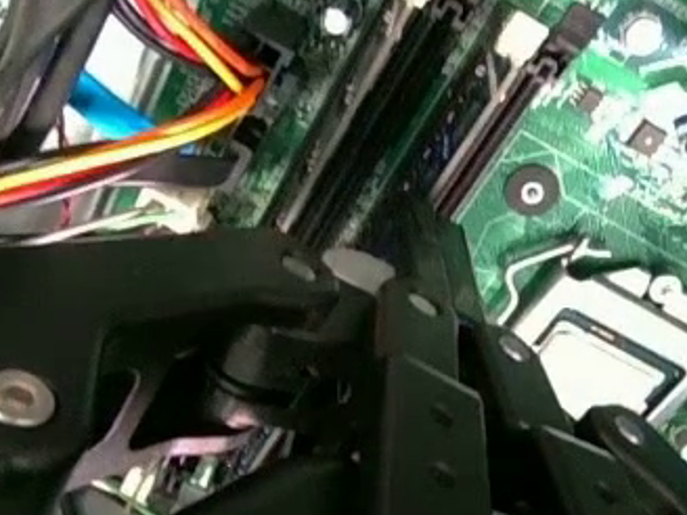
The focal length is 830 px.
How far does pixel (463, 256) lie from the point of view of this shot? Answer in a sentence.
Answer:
Looking through the camera, pixel (463, 256) is about 15.6 cm away.
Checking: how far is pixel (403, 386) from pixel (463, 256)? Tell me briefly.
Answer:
Straight-line distance, pixel (403, 386) to pixel (463, 256): 6.4 cm.
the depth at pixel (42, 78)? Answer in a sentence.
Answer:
In this image, the depth of pixel (42, 78) is roughly 13.3 cm.
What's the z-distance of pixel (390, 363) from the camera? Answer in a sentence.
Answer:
The depth at pixel (390, 363) is 10.0 cm.
